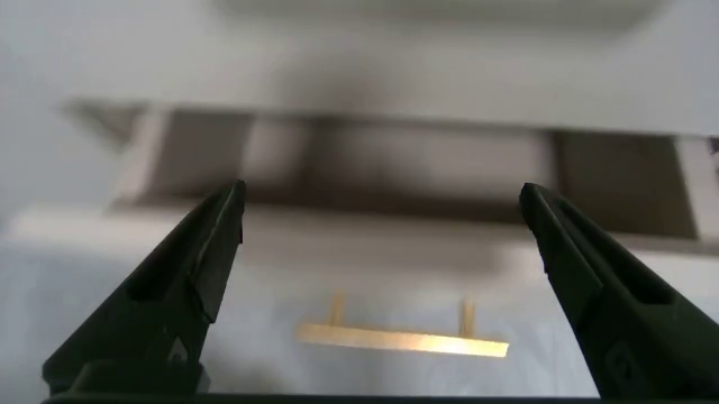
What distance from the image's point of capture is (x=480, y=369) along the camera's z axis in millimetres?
320

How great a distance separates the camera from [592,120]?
202 millimetres

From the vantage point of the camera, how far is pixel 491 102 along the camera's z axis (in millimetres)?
190

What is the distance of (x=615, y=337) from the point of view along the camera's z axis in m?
0.084

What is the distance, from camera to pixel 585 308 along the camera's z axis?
0.303 ft

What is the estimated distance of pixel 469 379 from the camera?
0.317 metres
